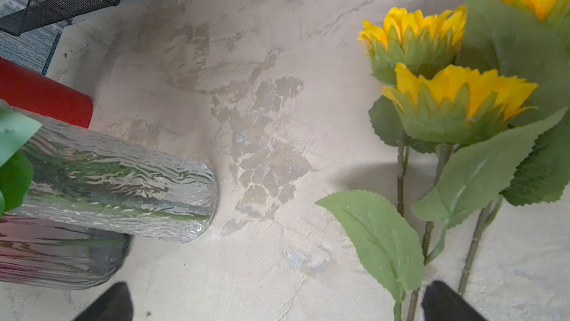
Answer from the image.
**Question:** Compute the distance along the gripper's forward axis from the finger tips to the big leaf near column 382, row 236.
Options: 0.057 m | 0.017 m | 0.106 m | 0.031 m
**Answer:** 0.106 m

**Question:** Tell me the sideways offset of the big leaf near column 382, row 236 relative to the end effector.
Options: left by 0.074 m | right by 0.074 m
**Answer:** right by 0.074 m

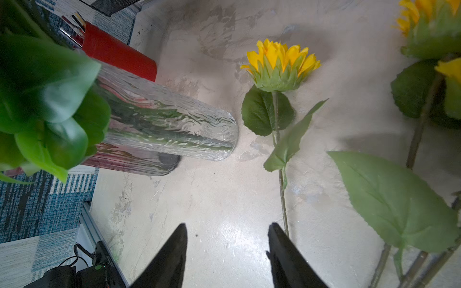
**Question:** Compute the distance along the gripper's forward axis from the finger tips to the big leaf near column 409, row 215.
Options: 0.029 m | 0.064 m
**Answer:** 0.029 m

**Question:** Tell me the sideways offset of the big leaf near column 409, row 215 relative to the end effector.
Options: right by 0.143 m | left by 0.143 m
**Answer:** right by 0.143 m

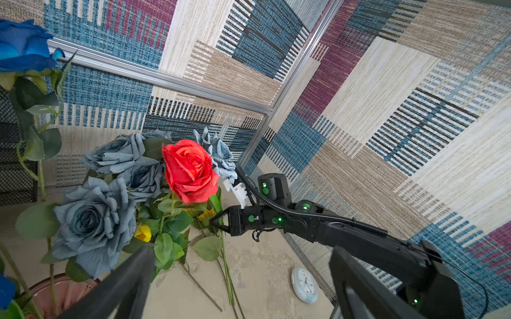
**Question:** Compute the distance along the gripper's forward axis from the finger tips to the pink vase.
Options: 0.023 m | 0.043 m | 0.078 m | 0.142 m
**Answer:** 0.078 m

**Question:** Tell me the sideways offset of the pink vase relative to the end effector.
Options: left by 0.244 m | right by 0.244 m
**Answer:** left by 0.244 m

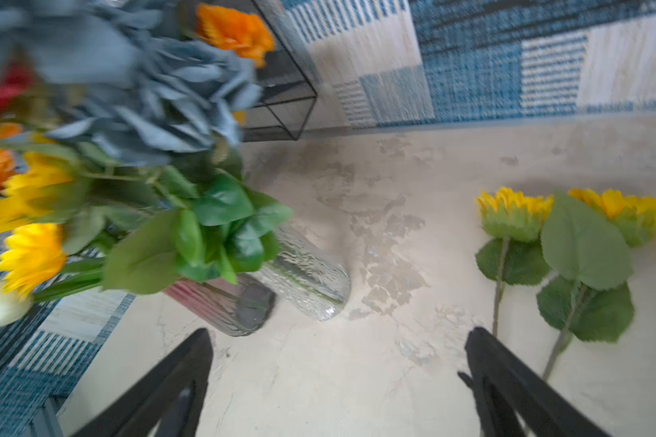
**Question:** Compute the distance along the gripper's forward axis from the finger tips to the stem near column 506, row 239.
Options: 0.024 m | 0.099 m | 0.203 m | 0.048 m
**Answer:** 0.203 m

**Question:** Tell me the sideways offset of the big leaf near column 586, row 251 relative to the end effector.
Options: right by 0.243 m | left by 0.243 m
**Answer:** right by 0.243 m

